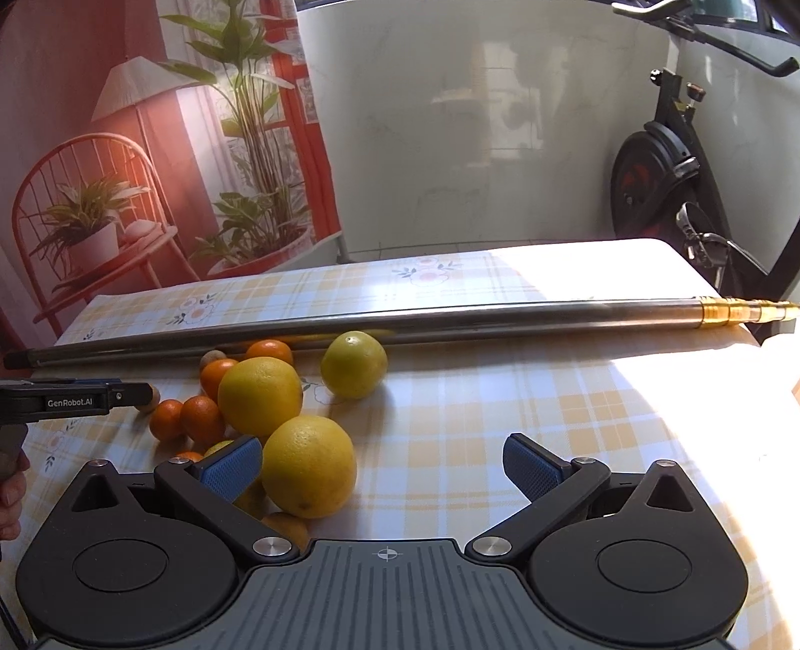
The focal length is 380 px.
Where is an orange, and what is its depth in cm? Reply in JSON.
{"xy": [201, 418], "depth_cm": 23.8}
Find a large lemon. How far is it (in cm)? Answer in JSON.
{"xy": [309, 457], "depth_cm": 18.2}
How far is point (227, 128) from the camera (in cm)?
78.2
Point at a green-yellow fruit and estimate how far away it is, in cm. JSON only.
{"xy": [354, 364], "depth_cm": 24.6}
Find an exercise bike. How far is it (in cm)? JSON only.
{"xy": [665, 192], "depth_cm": 71.4}
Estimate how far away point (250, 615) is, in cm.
4.0
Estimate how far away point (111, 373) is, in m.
0.34
